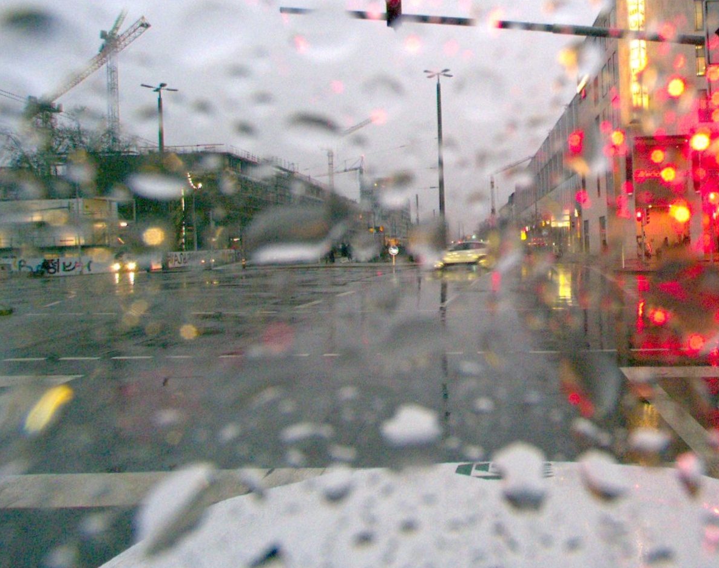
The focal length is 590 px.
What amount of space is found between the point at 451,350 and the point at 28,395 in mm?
4689

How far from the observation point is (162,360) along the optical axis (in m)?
8.56

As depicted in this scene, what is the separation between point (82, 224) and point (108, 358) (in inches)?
2842

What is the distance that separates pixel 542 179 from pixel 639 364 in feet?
165

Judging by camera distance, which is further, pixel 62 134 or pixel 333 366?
pixel 62 134

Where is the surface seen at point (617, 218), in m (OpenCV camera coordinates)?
(22.20, -5.42, 46.66)

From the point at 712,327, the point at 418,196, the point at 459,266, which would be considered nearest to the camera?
the point at 712,327

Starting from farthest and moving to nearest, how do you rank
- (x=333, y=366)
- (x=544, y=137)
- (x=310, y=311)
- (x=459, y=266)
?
(x=544, y=137)
(x=459, y=266)
(x=310, y=311)
(x=333, y=366)

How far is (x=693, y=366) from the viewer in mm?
6289

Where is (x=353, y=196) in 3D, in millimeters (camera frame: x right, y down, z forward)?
(-8, -5758, 39911)

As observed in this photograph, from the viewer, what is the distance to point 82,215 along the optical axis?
248 ft

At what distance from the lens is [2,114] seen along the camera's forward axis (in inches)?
509

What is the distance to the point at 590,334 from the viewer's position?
52513 mm

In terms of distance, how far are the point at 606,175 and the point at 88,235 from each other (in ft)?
193

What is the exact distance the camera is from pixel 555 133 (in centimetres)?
5223

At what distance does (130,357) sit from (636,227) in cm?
4022

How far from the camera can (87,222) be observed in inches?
2933

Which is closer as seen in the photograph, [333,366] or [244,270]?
[333,366]

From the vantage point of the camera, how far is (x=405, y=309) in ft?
131

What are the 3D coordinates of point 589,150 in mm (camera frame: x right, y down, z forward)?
(21767, -12372, 51494)

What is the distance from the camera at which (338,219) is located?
131 feet

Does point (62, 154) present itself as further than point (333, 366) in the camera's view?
Yes

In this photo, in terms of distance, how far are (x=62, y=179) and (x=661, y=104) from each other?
8742 centimetres
